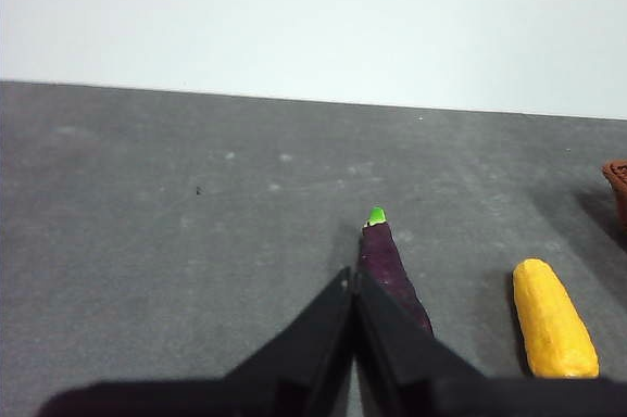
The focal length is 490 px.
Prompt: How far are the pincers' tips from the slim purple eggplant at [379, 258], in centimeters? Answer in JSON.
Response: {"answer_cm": 26.2}

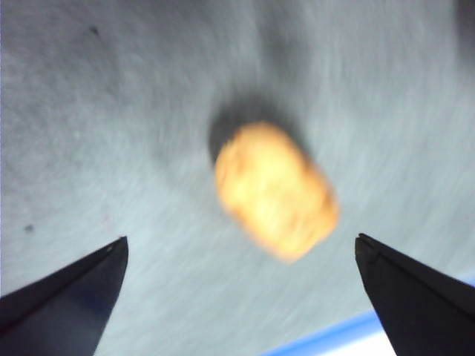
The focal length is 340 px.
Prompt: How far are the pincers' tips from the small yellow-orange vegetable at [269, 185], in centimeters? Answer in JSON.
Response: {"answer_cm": 6.0}

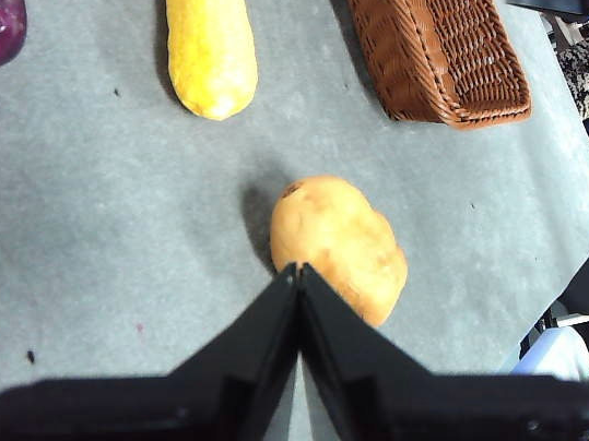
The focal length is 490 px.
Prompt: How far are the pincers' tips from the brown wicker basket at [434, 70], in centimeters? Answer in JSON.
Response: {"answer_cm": 23.5}

